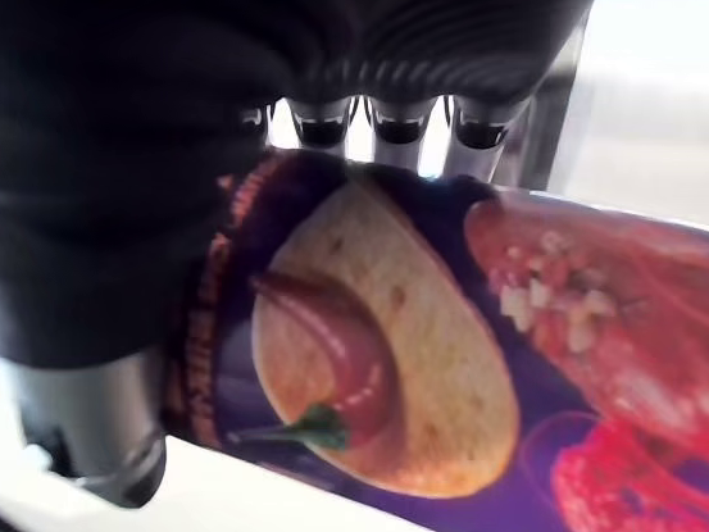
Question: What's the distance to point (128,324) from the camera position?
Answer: roughly 5.8 centimeters

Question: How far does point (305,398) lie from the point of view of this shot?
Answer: roughly 7.2 centimeters

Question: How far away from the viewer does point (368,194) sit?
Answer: roughly 7.7 centimeters

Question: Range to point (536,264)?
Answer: roughly 6.9 centimeters

